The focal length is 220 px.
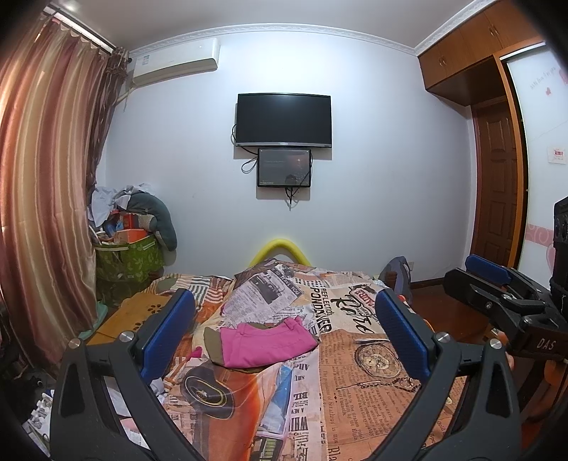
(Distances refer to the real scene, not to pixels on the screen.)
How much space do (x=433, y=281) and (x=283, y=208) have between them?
181.2 centimetres

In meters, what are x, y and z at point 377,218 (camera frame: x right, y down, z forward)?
(0.803, -0.086, 1.772)

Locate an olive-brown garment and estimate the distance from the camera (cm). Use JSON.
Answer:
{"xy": [211, 346], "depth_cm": 53.4}

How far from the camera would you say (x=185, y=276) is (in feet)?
3.751

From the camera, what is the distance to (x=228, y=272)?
1768mm

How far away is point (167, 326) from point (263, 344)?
0.530m

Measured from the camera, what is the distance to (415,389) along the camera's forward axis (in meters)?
0.298

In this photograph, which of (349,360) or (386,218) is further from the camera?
(386,218)

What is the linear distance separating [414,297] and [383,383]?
5.881ft

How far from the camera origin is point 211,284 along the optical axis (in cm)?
110.6

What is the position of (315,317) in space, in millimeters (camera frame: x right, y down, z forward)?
(102, 295, 683)

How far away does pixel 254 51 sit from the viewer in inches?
56.46

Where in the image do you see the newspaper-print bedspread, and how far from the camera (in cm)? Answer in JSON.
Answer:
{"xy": [355, 383], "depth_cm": 35.9}

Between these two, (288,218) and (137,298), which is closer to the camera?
(137,298)

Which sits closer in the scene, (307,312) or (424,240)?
(307,312)

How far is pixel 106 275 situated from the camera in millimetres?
1210

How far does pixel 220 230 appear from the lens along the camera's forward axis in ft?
5.602

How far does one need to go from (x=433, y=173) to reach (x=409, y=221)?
558 mm

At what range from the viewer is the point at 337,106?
1.579 meters
